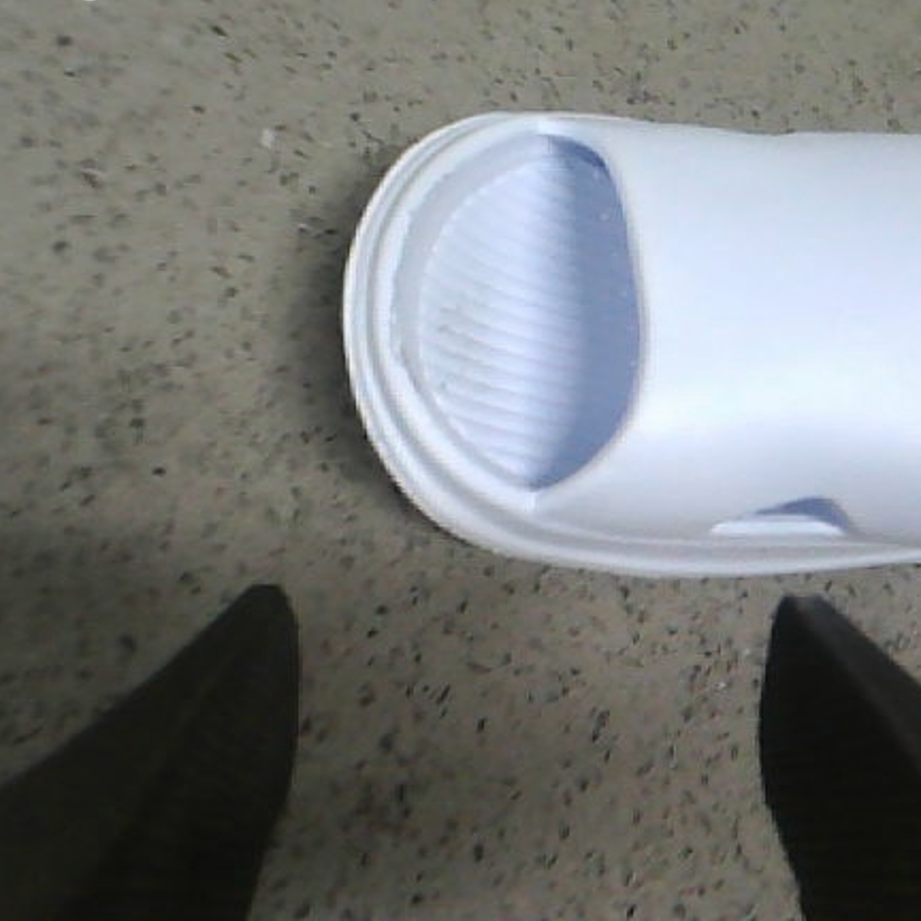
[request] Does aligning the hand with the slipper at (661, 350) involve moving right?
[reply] yes
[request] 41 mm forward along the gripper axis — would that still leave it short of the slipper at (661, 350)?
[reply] yes
